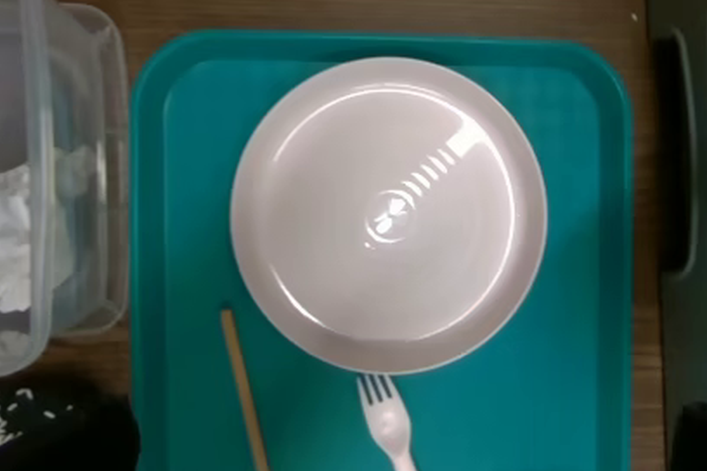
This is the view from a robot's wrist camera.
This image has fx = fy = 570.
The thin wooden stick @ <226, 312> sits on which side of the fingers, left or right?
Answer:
left
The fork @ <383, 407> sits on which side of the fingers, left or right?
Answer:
left
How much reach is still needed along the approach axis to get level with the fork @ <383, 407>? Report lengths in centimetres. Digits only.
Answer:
19.2
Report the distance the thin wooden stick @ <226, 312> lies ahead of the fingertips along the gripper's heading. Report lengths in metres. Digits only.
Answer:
0.209
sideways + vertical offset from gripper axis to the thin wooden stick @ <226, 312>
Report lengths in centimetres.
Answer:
left by 10.9 and down by 12.4
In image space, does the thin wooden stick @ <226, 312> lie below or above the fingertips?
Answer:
above
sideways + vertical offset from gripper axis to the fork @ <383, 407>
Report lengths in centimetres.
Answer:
left by 1.5 and down by 18.2
